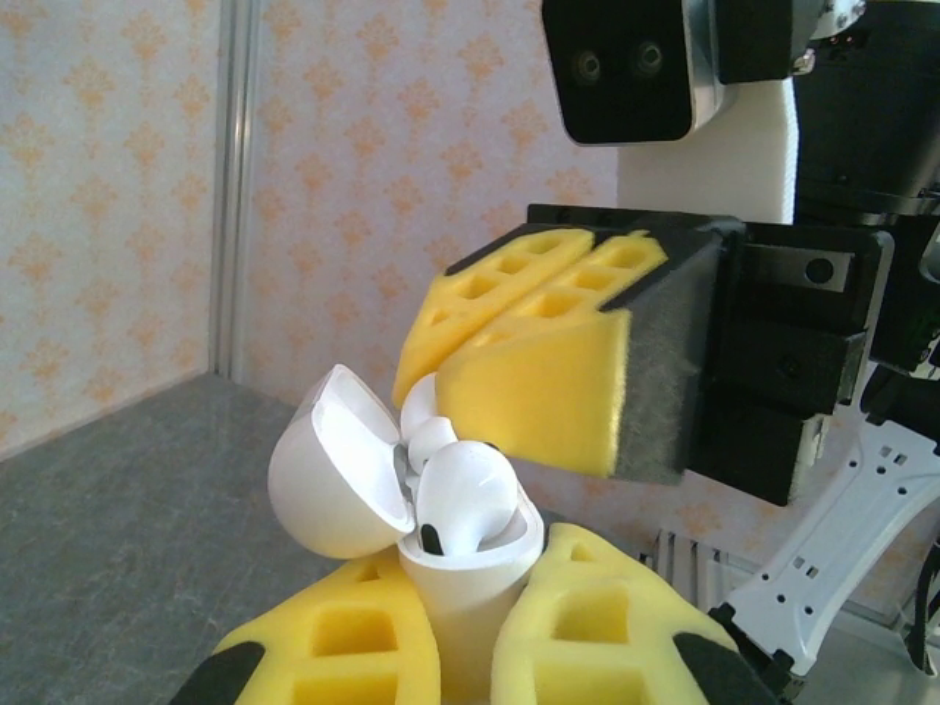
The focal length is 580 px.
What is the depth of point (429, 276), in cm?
79.6
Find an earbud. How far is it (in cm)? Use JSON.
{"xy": [467, 488], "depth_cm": 8.0}
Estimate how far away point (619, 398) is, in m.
0.109
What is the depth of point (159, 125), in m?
0.717
